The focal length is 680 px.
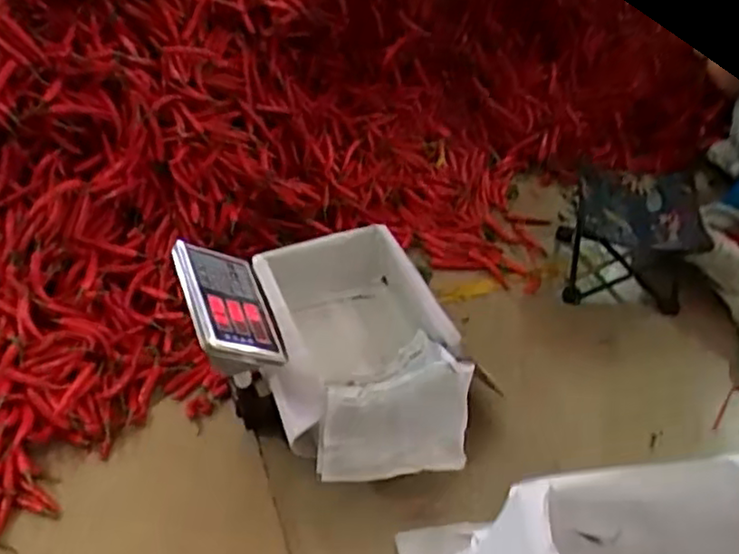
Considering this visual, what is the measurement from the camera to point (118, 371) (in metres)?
1.381

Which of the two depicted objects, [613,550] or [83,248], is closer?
[613,550]

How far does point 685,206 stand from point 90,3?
4.466ft

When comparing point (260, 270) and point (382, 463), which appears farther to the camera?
point (260, 270)

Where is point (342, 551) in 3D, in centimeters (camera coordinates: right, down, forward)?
(-4.8, 49.1, 121.6)

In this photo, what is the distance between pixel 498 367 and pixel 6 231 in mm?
1089

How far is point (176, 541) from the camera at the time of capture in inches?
47.70

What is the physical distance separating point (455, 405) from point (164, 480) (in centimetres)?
57.8

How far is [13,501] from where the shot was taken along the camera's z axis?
1204mm

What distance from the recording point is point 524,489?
26.00 inches

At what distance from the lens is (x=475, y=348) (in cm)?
150.9

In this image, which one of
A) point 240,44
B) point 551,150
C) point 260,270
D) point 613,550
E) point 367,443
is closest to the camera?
point 613,550

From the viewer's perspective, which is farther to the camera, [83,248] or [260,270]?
[83,248]

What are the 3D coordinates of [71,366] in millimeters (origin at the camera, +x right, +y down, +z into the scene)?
(-586, 176, 1339)

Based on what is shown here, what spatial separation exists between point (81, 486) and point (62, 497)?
0.121 feet

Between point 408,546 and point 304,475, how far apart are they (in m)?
0.246

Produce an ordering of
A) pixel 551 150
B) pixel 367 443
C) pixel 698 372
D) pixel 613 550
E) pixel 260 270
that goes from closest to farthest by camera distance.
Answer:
pixel 613 550 → pixel 367 443 → pixel 260 270 → pixel 698 372 → pixel 551 150

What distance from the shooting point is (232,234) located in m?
1.597

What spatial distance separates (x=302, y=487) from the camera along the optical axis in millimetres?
1277

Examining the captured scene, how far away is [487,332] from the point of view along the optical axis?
5.079 feet

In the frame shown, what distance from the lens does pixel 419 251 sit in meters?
1.706

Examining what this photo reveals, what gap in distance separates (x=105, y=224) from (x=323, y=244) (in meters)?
0.519

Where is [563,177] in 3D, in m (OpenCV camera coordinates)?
(0.527, -0.269, 1.846)
